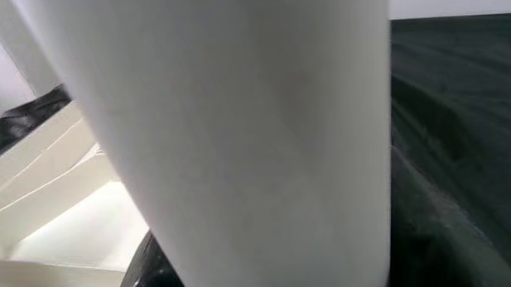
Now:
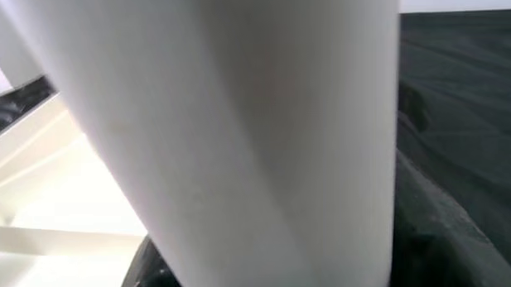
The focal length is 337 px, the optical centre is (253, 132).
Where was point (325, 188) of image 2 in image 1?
out of view
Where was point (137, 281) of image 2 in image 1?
on the gripper
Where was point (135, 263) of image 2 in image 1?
on the gripper
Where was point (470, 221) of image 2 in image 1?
on the gripper
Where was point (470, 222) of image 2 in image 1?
on the gripper
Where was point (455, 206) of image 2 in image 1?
on the gripper
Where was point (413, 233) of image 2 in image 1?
on the gripper
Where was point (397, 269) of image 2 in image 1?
on the gripper
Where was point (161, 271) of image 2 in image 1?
on the gripper
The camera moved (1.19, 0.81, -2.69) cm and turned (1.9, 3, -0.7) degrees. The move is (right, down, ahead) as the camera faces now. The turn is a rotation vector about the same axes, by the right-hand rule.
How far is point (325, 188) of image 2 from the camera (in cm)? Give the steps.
Same point in image 1: out of view, so can't triangulate
Depth by eye ≈ 5.3 cm
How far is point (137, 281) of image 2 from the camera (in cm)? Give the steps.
Same point in image 1: it moves with the camera, so can't triangulate
Depth by eye ≈ 6.2 cm
